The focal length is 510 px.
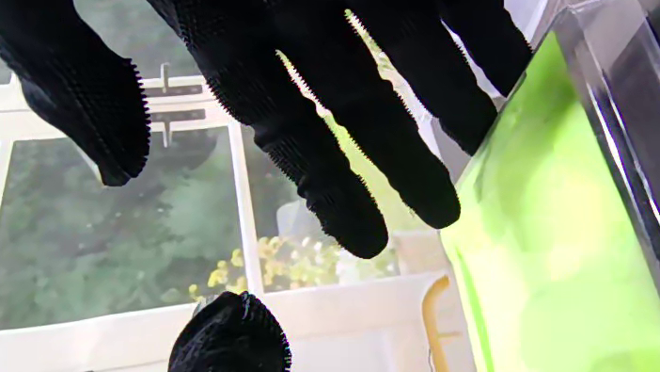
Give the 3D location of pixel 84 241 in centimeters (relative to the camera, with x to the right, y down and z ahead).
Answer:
(-19.9, 4.8, 46.2)

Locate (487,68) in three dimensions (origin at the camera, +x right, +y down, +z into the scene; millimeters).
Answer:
(60, -44, 194)

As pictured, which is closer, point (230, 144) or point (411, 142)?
point (411, 142)

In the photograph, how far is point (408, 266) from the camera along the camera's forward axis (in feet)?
1.55

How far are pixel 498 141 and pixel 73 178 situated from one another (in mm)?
435

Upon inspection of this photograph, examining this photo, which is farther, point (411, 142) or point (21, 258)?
point (21, 258)

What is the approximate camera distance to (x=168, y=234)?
1.541 ft

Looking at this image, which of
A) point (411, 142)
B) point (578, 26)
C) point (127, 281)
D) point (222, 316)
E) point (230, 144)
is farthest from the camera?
point (230, 144)

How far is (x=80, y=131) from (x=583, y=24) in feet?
0.38

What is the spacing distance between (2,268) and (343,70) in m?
0.39

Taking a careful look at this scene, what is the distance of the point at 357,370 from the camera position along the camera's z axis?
414mm

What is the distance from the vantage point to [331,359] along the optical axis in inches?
16.41

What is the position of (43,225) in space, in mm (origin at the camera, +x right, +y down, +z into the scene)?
(-234, 36, 472)

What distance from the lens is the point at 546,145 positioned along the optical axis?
0.12 meters

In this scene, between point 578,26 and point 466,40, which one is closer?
point 578,26

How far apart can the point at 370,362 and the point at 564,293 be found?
32.6cm

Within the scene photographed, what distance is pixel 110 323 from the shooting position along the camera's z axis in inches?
16.39

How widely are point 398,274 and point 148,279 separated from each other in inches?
8.24

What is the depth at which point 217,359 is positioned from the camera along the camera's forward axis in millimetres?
78

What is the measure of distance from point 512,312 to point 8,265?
430 mm

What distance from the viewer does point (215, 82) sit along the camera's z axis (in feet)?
0.56

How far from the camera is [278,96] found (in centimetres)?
17.2

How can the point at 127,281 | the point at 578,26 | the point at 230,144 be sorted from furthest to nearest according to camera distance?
the point at 230,144
the point at 127,281
the point at 578,26
